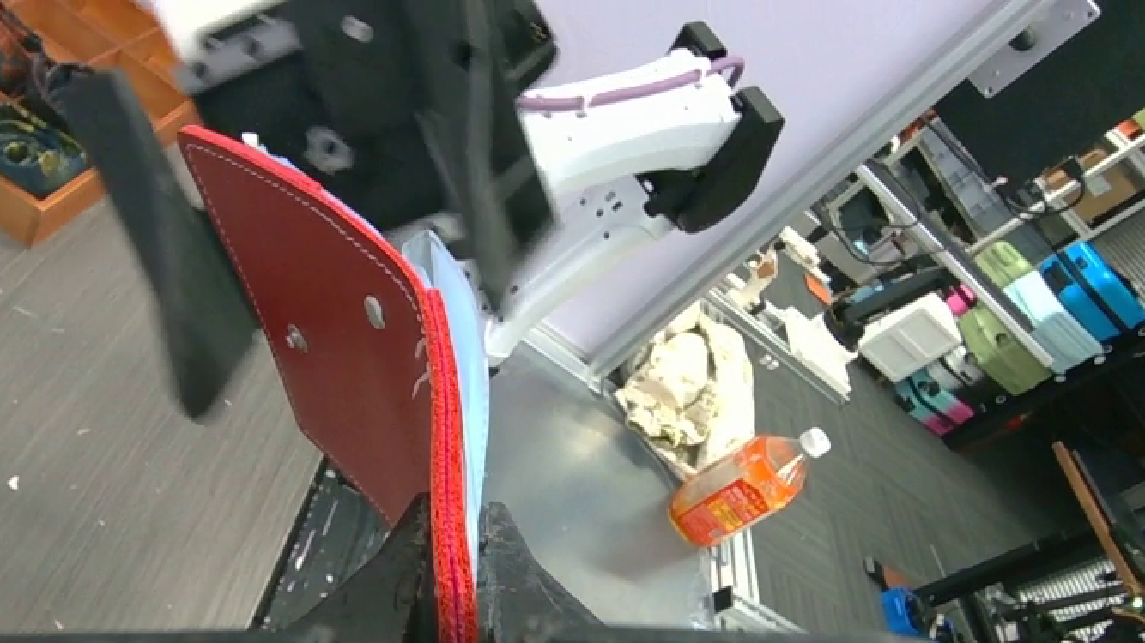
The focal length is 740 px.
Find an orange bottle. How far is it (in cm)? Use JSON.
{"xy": [742, 486], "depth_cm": 85.5}
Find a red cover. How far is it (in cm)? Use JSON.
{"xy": [328, 328], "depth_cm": 17.4}
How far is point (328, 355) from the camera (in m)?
0.184
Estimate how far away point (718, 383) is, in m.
1.029
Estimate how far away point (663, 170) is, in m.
0.527
